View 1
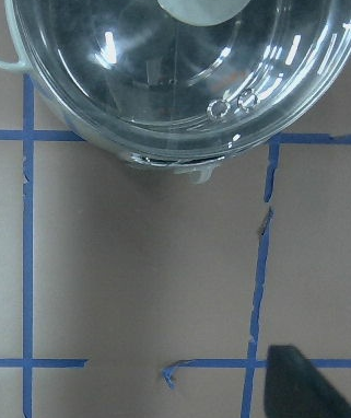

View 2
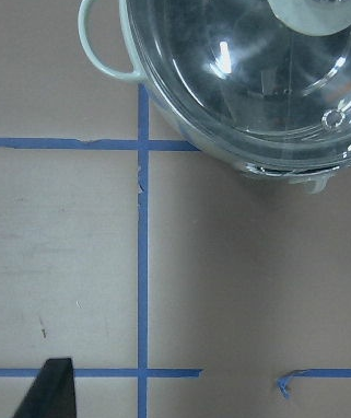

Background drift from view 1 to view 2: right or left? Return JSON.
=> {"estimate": "right"}
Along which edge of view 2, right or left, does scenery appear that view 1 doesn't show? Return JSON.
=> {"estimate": "left"}
